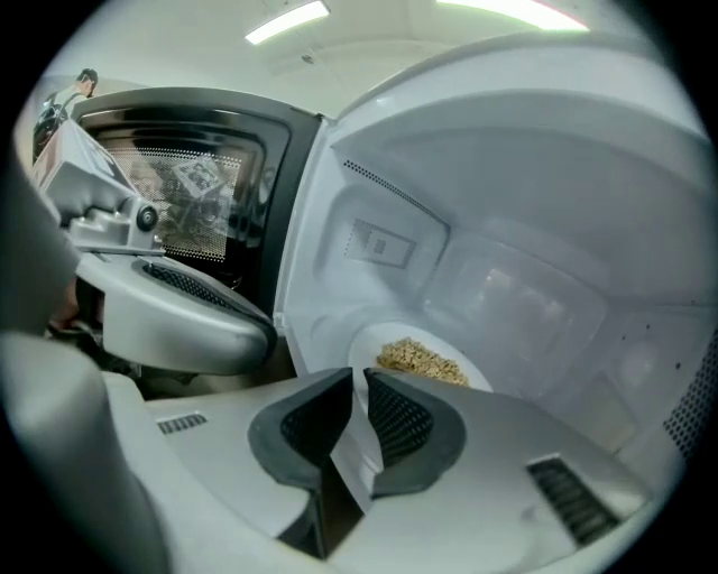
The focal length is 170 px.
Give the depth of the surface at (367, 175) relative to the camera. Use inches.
6.2
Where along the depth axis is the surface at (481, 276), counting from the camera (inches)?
9.8
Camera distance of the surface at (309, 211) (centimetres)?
15.0
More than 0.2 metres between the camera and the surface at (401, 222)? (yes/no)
Yes
